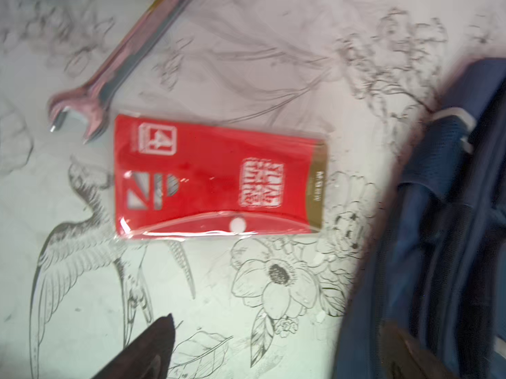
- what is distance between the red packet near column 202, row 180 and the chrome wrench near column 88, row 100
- About 8.3 centimeters.
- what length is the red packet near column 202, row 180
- Somewhere around 16.0 centimeters.
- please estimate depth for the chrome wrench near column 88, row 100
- Roughly 14.6 centimeters.
